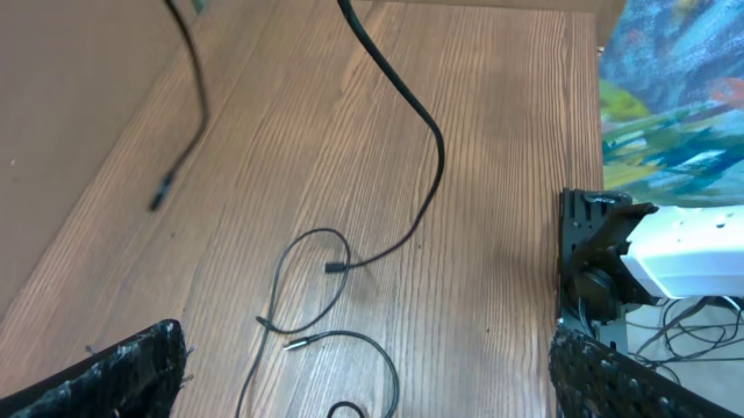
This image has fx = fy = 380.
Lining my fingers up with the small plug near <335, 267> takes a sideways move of 5.3cm left.
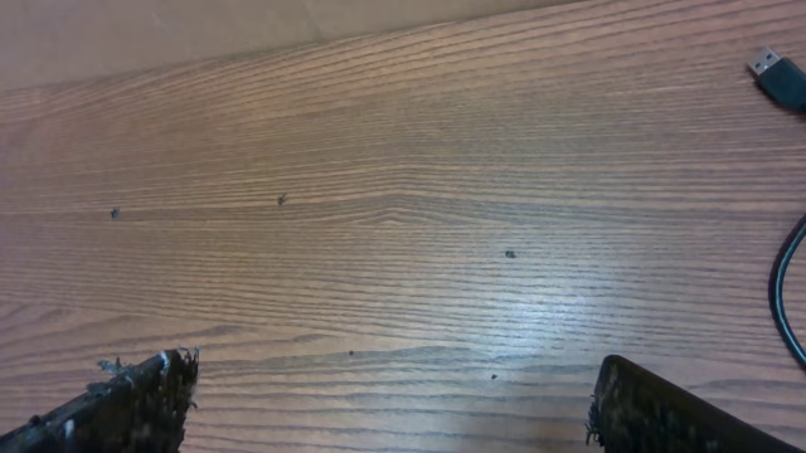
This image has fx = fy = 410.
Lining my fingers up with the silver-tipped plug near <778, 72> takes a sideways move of 22.3cm right.
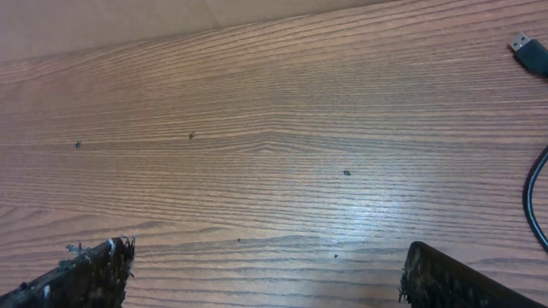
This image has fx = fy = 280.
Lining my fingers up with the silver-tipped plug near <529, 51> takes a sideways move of 22.3cm right.
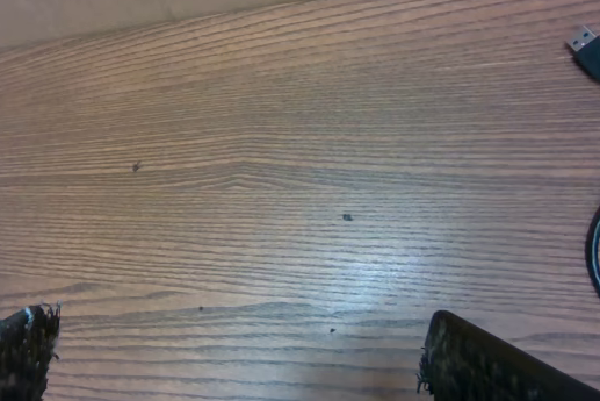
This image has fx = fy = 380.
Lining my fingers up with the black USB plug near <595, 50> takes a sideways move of 22.3cm right.
